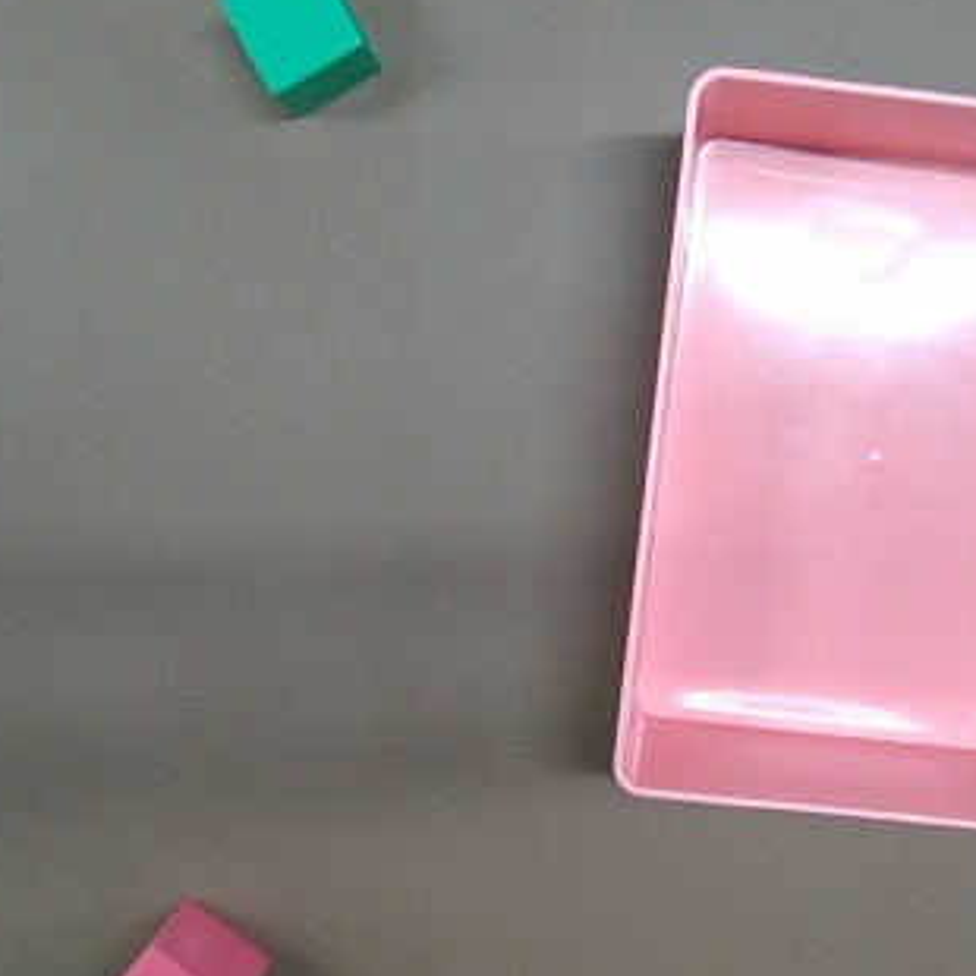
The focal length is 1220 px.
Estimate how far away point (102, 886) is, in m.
0.708
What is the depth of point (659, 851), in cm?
69.9
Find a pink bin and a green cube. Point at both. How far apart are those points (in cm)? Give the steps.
Pink bin: pixel (946, 313), depth ~ 62.5 cm
Green cube: pixel (288, 14), depth ~ 55.4 cm
Gap across the image ~ 34.1 cm
Depth gap = 62.5 - 55.4 = 7.1 cm
Total distance = sqrt(gap across the image**2 + depth gap**2) = sqrt(34.1**2 + 7.1**2) = 34.8 cm
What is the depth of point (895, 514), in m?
0.651
